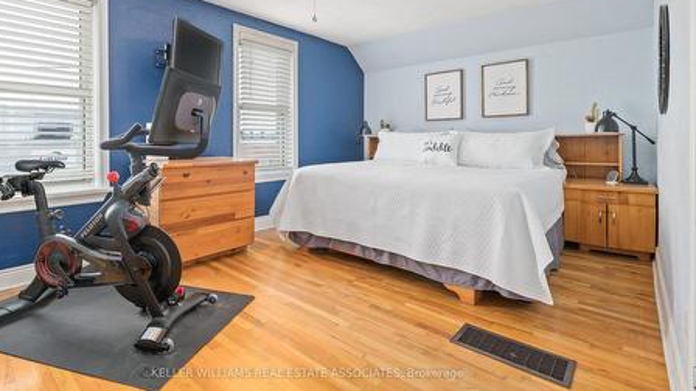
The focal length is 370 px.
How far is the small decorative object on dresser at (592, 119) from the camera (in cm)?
351.2
